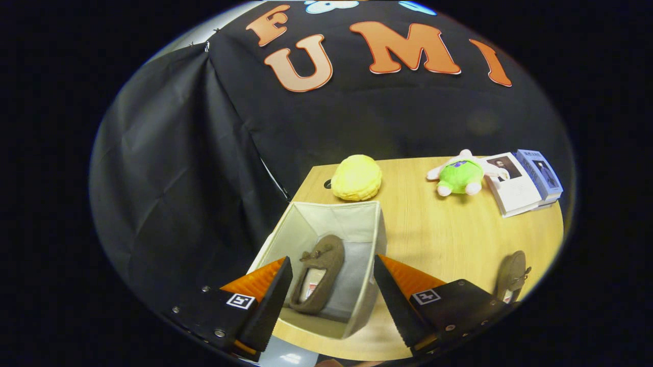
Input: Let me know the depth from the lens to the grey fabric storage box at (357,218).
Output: Approximately 31.6 cm
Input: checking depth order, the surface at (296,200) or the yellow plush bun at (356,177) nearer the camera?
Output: The yellow plush bun at (356,177)
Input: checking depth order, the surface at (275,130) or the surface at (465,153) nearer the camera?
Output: The surface at (465,153)
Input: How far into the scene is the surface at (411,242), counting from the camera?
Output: Approximately 35.1 cm
